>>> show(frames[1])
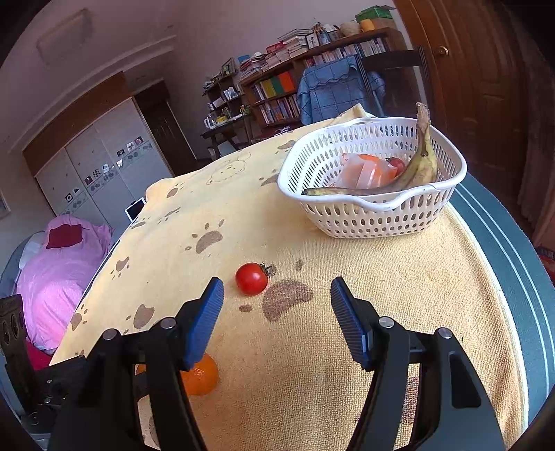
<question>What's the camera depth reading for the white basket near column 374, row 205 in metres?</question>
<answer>0.114</answer>
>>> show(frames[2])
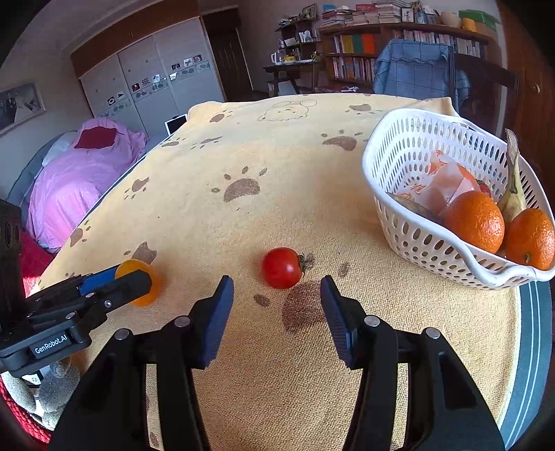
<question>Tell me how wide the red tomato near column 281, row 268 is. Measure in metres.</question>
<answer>0.027</answer>
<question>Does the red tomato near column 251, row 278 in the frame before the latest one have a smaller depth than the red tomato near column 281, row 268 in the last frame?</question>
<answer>no</answer>
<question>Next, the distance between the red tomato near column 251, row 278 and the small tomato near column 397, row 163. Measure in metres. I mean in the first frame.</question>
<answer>0.205</answer>
